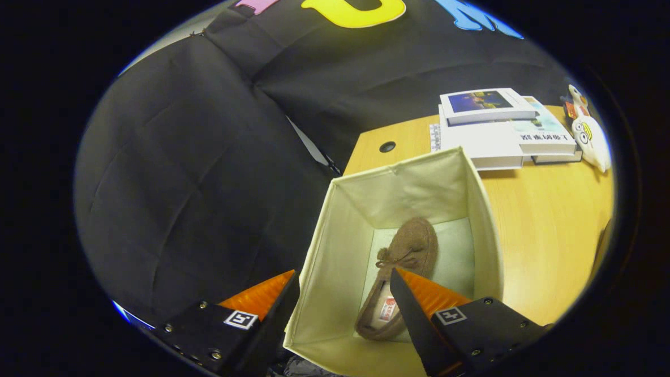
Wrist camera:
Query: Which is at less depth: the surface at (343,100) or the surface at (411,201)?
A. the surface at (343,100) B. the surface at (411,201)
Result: B.
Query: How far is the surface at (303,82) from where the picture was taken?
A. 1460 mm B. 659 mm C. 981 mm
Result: B.
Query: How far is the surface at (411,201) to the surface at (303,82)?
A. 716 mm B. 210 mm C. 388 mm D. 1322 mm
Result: A.
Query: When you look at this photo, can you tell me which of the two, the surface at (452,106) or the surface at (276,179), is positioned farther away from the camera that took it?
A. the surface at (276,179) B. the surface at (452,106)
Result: A.
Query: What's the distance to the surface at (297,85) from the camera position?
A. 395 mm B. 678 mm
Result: B.
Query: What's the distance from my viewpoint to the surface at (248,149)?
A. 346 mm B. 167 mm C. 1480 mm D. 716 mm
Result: D.
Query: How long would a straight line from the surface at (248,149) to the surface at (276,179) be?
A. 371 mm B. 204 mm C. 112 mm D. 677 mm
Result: B.
